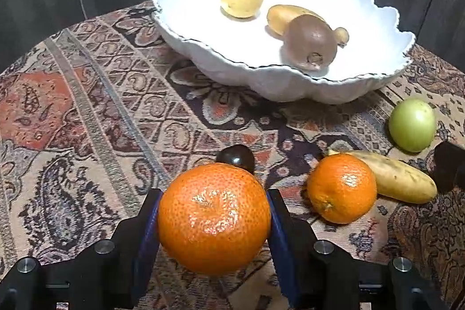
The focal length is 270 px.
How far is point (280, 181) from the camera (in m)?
0.193
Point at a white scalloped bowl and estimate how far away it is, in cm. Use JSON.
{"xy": [234, 51], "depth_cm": 28.9}
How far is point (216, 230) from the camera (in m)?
0.088
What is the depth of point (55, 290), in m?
0.060
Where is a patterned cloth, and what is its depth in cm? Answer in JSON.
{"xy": [101, 115], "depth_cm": 23.3}
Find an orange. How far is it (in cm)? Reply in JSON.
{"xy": [215, 212], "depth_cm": 9.1}
